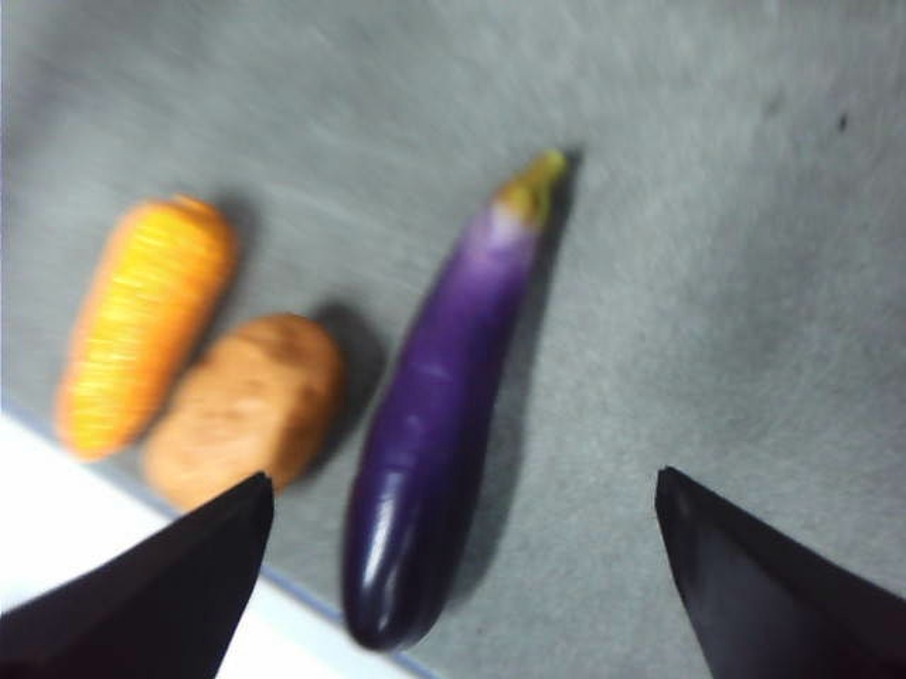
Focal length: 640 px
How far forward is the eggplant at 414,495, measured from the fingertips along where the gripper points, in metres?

0.082

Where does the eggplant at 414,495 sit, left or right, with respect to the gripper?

left

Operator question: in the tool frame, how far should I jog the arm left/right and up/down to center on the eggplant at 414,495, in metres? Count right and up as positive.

-0.018, -0.059

